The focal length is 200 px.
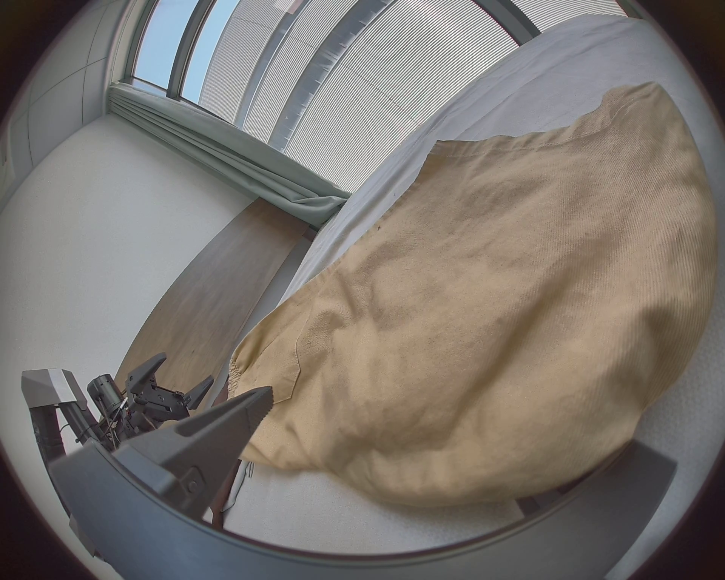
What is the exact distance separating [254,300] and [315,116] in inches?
38.82

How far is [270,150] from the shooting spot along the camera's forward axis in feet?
2.886

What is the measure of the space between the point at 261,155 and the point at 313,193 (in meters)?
0.380

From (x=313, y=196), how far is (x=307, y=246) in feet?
0.989

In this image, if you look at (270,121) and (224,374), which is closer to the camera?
(224,374)

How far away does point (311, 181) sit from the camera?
100.5 cm

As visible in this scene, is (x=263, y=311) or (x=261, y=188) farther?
(x=261, y=188)

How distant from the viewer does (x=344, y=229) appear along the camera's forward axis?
0.414 m

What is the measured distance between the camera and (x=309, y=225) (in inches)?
49.31

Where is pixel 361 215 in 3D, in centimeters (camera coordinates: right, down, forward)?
(0.0, -15.9, 39.8)

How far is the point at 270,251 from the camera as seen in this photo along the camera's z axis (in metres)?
1.021

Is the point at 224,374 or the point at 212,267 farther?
the point at 212,267

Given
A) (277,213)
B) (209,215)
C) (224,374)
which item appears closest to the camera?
(224,374)

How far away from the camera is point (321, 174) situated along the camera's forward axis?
3.389 ft

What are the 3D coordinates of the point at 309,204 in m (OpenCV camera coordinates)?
(-0.298, -0.496, 1.048)

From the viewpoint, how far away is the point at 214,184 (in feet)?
3.192

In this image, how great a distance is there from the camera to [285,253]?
106.8 cm

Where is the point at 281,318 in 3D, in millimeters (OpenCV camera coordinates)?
(-110, 38, 258)

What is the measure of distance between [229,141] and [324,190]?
64.8 cm

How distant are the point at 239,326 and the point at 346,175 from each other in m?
0.964

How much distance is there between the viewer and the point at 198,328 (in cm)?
66.6

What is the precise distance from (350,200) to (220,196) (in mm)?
840

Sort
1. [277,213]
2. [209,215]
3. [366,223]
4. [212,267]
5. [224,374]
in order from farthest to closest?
[277,213] > [209,215] > [212,267] > [224,374] > [366,223]
